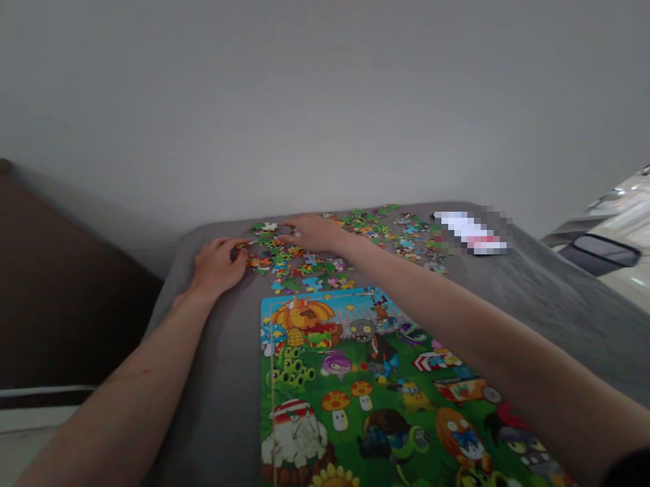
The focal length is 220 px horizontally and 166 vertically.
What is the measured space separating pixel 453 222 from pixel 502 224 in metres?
0.152

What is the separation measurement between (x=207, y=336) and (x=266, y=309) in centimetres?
8.3

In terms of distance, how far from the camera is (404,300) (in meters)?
0.257

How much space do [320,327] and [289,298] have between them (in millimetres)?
71

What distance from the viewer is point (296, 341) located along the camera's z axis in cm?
27.3

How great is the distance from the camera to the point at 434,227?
0.482 meters

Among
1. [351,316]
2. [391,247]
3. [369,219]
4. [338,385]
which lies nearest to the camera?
[338,385]

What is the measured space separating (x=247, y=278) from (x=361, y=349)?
0.702ft

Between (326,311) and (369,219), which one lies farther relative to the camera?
(369,219)

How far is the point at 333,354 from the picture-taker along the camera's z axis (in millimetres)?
264

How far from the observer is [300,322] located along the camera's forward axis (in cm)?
29.5

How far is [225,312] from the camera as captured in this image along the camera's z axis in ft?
0.974

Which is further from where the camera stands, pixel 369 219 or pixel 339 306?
pixel 369 219

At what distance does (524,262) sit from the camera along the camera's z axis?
403mm

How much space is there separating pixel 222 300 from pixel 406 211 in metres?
0.448

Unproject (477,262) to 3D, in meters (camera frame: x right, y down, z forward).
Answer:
(0.268, 0.046, 0.399)

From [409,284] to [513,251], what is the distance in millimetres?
310

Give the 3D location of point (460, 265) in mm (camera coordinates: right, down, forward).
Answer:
(236, 52, 392)

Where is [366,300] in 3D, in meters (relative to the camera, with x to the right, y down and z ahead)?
(0.062, 0.115, 0.328)

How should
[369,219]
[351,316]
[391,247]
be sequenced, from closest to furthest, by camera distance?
[351,316] < [391,247] < [369,219]

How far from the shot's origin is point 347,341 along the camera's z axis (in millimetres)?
278

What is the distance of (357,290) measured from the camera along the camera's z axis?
34.1 centimetres

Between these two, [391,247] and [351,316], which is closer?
[351,316]
